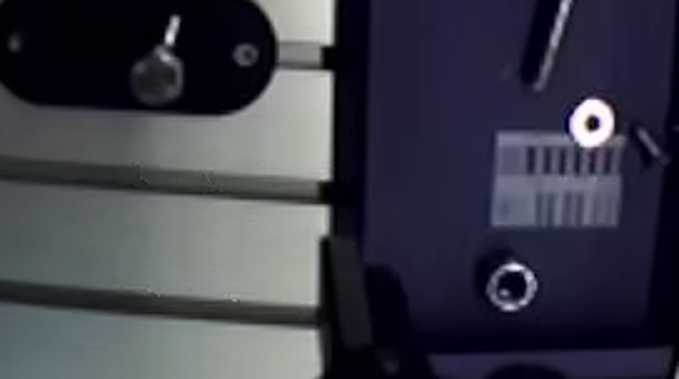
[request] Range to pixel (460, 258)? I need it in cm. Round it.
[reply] That's 36 centimetres.
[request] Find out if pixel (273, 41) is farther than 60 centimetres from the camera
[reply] no
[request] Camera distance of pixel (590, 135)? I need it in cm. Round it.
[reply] 35 centimetres or so.
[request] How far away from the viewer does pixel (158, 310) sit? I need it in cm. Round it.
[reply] 37 centimetres from the camera.
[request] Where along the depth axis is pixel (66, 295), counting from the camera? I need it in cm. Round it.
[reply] 36 centimetres.
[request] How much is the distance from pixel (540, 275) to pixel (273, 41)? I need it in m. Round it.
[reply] Estimated: 0.13 metres.
